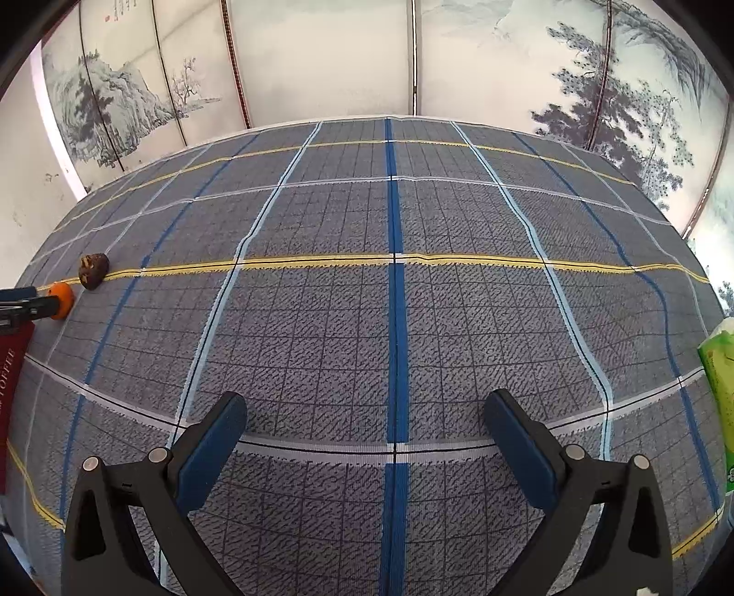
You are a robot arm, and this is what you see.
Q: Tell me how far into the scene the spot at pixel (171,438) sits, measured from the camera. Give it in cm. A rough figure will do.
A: 10
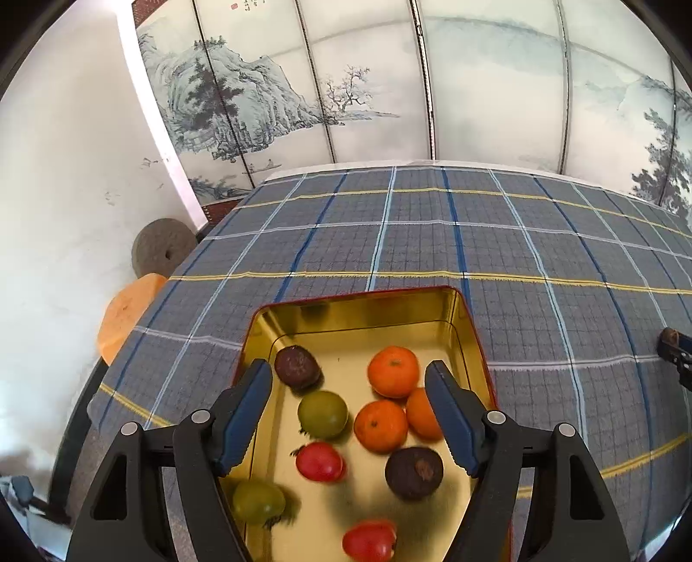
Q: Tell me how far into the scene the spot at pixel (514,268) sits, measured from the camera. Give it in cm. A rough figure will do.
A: 26
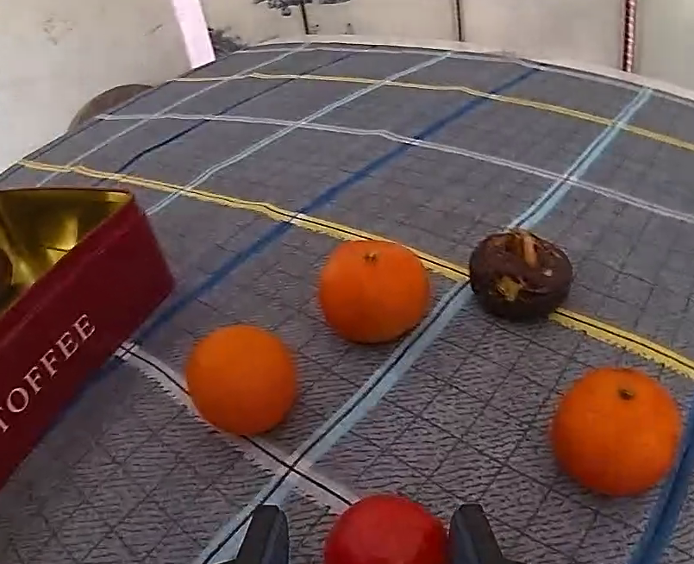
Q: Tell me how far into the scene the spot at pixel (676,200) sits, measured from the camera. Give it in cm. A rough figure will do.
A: 25
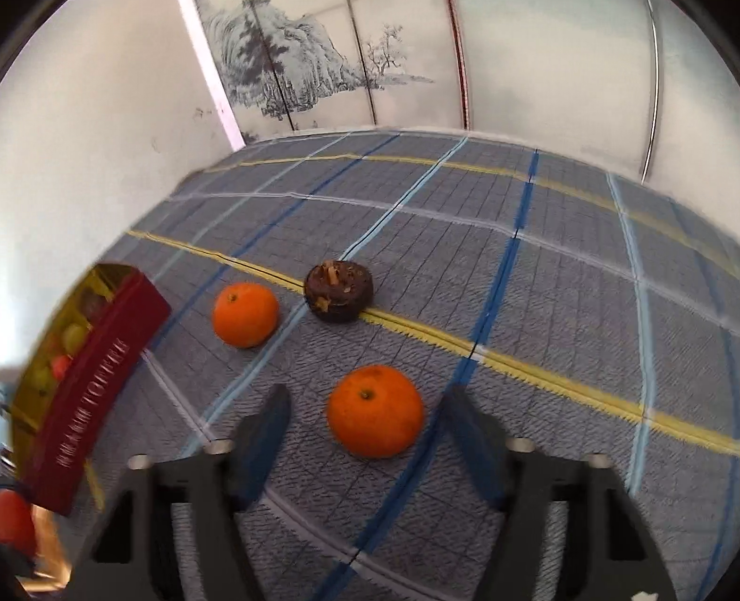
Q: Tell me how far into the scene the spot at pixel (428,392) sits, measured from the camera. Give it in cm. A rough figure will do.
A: 13
